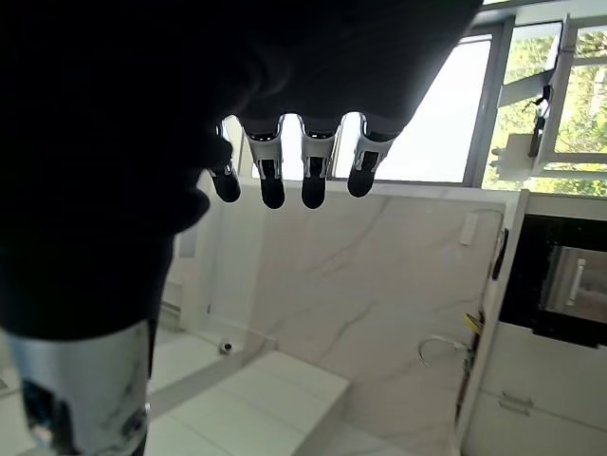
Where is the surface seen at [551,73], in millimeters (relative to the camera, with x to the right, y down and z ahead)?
(1367, -896, 1517)

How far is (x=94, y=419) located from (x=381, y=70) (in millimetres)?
90

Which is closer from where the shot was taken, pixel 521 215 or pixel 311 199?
pixel 311 199

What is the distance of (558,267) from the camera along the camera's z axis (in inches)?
54.72

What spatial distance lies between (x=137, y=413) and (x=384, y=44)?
0.092 metres

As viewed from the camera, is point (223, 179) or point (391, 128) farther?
point (223, 179)

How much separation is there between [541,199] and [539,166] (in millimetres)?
325

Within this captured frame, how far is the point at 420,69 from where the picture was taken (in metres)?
0.070

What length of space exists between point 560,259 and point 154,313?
6.033 feet

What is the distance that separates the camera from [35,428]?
0.058 metres

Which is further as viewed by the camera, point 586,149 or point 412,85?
point 586,149

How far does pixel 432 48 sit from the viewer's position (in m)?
0.064

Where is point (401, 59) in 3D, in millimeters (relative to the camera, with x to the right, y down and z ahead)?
(23, -38, 61)

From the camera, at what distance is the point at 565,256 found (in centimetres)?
133.9

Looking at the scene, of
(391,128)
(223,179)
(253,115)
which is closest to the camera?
(253,115)

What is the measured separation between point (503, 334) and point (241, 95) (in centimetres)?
197.5

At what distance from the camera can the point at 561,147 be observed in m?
1.550

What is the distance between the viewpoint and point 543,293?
4.723 ft

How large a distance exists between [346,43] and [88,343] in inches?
2.81

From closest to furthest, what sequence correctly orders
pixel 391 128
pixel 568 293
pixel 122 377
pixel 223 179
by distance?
pixel 122 377
pixel 391 128
pixel 223 179
pixel 568 293

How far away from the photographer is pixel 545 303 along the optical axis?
143.5 cm

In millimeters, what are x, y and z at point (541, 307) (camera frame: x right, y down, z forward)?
(1234, 296, 1453)

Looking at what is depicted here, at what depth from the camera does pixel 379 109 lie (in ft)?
0.286
